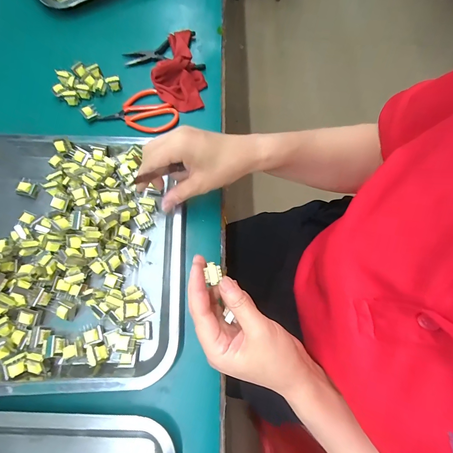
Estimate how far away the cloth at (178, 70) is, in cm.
41.9
